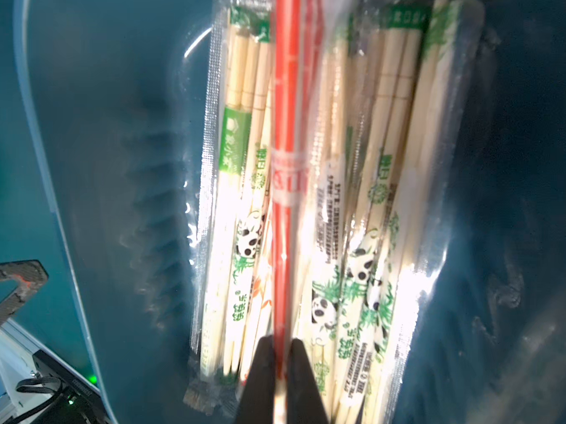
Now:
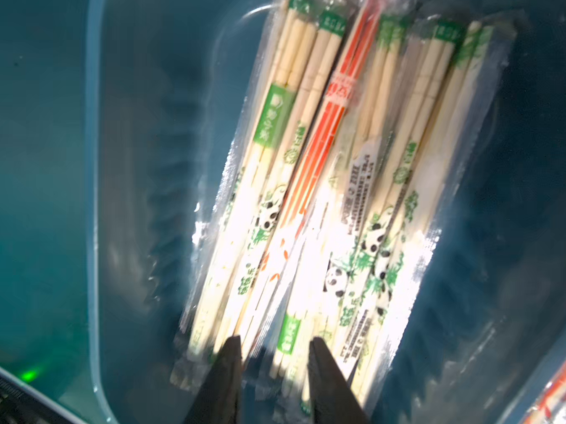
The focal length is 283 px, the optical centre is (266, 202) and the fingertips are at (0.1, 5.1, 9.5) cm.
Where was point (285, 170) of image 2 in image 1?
[254, 195]
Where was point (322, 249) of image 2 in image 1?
[304, 277]
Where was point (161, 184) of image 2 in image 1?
[149, 214]
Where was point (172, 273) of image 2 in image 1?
[177, 296]
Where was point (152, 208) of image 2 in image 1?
[147, 236]
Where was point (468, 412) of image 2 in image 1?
out of view
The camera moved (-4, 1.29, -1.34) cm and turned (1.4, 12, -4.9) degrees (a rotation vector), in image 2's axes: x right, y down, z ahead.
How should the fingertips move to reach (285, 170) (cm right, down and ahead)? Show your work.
Match in image 1: (254, 195)
Lens distortion: small
Without the rotation = (254, 195) rotated by (-1.4, -12, 4.9) degrees = (194, 198)
Parallax in x = 194 − 285 = -91 px
Pixels from centre = 194 − 266 = -72 px
Depth = (focal length × move right − pixels from centre × move ahead) ÷ parallax = (283 × (-4) − (-72) × (-1.34)) ÷ (-91) = (-1132 − 96.48) ÷ (-91) = -1228.48 ÷ (-91) = 13.5 cm
Right of the camera = (x − centre x) × depth ÷ focal length = (285 − 266) × 13.5 ÷ 283 = 0.9 cm
Down from the camera = (y − centre y) × depth ÷ focal length = (170 − 202) × 13.5 ÷ 283 = -1.5 cm
Offset = (right, down, depth) − fingertips = (0.9, -1.5, 13.5) − (0.1, 5.1, 9.5) = (0.8, -6.6, 4.0) cm
Would the fingertips close on that exact spot? no
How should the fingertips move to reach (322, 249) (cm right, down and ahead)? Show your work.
Match in image 1: (304, 277)
Lens distortion: small
Without the rotation = (304, 277) rotated by (-1.4, -12, 4.9) degrees = (238, 285)
Parallax in x = 238 − 322 = -84 px
Pixels from centre = 238 − 266 = -28 px
Depth = (focal length × move right − pixels from centre × move ahead) ÷ parallax = (283 × (-4) − (-28) × (-1.34)) ÷ (-84) = (-1132 − 37.52) ÷ (-84) = -1169.52 ÷ (-84) = 13.9 cm
Right of the camera ≈ 2.7 cm
Down from the camera ≈ 2.1 cm
Offset = (right, down, depth) − fingertips = (2.7, 2.1, 13.9) − (0.1, 5.1, 9.5) = (2.6, -3.0, 4.4) cm
Would the fingertips close on that exact spot? no
